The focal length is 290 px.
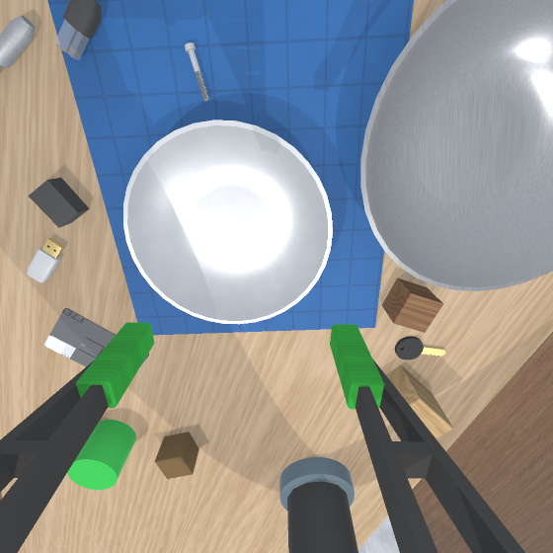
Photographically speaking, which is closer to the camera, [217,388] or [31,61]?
[31,61]

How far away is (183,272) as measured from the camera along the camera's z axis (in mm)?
239

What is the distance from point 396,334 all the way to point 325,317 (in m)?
0.072

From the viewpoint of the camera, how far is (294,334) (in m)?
0.280

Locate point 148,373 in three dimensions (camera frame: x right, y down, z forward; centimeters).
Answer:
(-13.0, 9.9, 30.0)

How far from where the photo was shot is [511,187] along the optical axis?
0.217 meters

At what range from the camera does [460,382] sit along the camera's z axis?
1.000 feet

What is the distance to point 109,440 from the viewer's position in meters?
0.307

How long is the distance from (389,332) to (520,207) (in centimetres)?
14.1

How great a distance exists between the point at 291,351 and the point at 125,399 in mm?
187

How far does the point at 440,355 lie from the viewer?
287mm

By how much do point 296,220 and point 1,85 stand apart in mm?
219

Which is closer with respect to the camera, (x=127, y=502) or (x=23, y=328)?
(x=23, y=328)

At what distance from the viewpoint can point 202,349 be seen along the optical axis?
287mm

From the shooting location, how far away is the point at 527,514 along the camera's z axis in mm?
1622

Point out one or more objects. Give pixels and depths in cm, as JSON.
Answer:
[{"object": "plug", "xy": [78, 27], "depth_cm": 17.2}, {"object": "USB stick", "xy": [45, 261], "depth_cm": 24.1}, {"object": "bolt", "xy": [197, 69], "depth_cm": 18.7}, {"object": "bowl", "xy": [227, 221], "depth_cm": 22.8}, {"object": "block", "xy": [411, 305], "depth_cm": 23.4}]

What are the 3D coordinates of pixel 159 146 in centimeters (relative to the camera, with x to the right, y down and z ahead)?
(-7.3, -8.2, 18.5)
